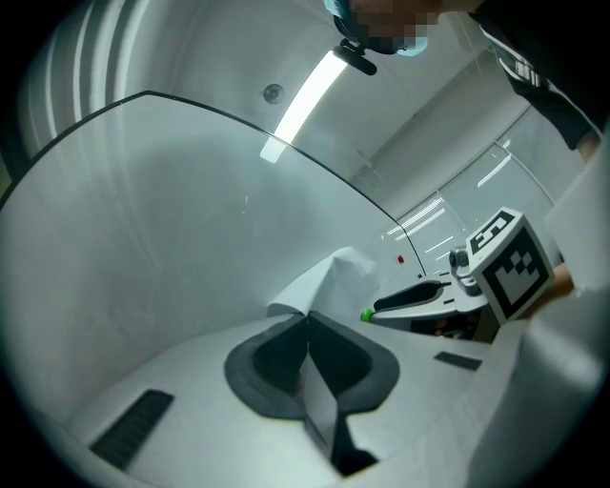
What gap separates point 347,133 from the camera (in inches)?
61.47

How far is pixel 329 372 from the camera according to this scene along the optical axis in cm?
7.6

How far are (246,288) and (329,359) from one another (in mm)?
83

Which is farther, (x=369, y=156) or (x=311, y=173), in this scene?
(x=369, y=156)

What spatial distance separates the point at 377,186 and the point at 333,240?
7.642 feet

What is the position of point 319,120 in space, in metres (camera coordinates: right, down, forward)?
(0.162, -1.461, 1.409)

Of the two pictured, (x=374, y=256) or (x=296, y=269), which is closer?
(x=296, y=269)

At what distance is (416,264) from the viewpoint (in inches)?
21.24

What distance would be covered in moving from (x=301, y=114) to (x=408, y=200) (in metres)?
1.67

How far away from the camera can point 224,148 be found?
18.1 centimetres

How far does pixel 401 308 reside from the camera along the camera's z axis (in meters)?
0.13

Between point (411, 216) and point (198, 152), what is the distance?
2.16m

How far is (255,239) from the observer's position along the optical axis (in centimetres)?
14.2

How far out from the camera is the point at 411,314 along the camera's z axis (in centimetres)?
11.5

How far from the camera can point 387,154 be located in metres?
1.91

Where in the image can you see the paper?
(335, 277)

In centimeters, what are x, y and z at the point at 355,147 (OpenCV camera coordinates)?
(67.9, -132.8, 172.7)

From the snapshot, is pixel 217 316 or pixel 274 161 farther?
pixel 274 161
